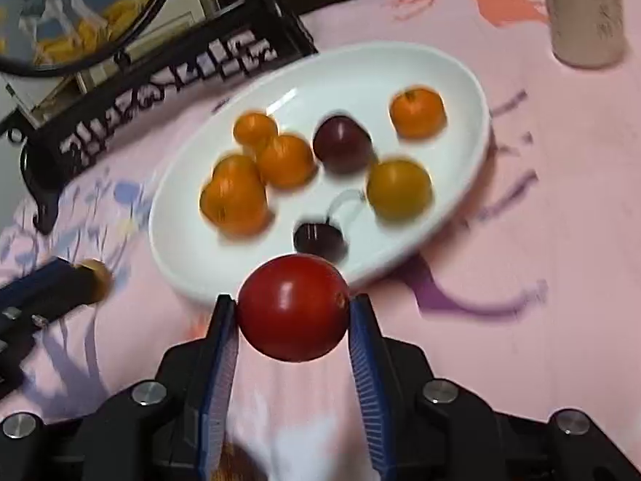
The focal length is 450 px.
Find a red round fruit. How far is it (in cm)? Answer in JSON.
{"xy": [294, 317], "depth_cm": 11.5}
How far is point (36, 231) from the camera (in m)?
0.485
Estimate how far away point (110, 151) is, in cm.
54.3
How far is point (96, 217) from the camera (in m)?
0.443
